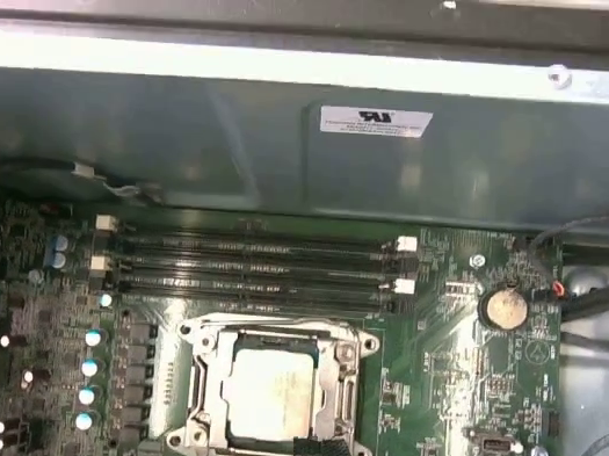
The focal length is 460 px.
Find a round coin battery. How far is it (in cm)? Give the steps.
Location: (502, 306)
Edges: (480, 302), (528, 314)
Span in the image = sqrt((528 - 480)^2 + (314 - 302)^2) = 49 px
True span: about 2.4 cm
Distance from the camera = focal length * true span / span in the image = 460 * 2.4 / 49 = 22.5 cm
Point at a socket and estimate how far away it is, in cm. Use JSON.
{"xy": [272, 396], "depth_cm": 22.7}
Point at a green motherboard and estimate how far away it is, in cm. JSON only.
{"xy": [468, 384], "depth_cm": 23.3}
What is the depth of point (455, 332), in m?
0.236
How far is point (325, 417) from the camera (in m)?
0.226
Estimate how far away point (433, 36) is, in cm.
9.1
